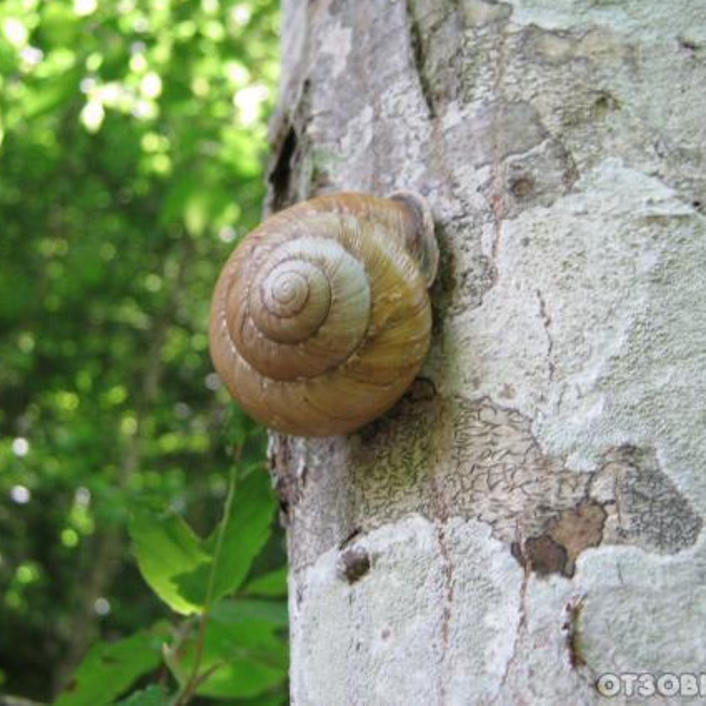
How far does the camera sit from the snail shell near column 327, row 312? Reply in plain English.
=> Its depth is about 0.185 meters.
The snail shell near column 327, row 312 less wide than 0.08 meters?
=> Yes.
